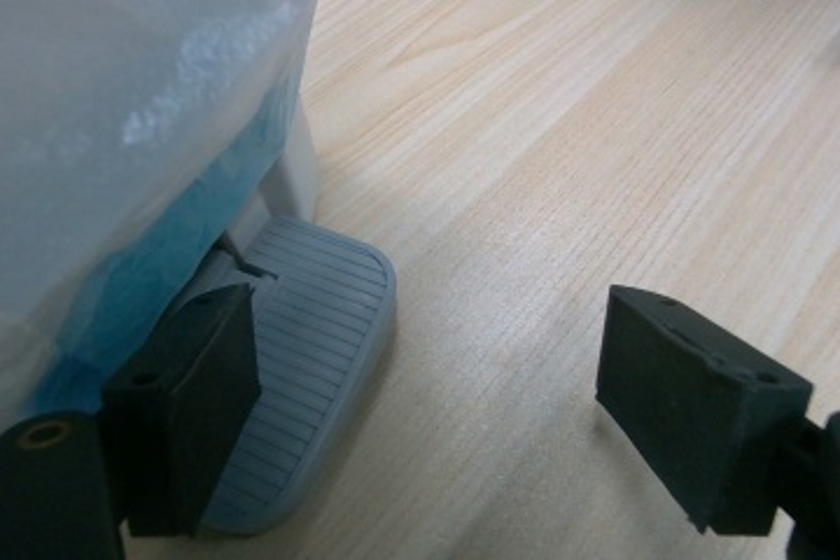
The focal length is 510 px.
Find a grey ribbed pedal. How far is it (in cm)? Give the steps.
Pixel: (325, 292)
Opposite edges: (288, 219), (305, 491)
Apparent size = √((305 − 288)² + (491 − 219)²) = 273 px
Real size ≈ 6.5 cm
Depth = focal length × real size / apparent size = 510 × 6.5 / 273 = 12.1 cm
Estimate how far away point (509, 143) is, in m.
0.163
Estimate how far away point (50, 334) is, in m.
0.066
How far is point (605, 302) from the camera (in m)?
0.126
